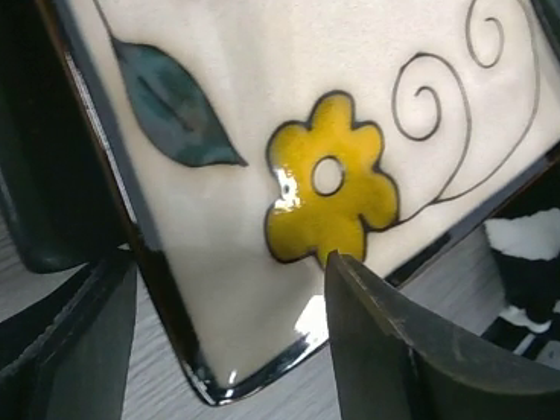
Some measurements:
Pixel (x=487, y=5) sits 19.7 centimetres from the camera.
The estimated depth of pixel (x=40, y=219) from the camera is 11.7 centimetres.
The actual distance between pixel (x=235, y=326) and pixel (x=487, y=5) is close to 13.6 centimetres.
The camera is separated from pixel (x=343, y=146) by 15.9 centimetres.
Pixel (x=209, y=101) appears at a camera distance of 12.9 centimetres.
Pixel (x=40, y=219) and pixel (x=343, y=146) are 8.0 centimetres apart.
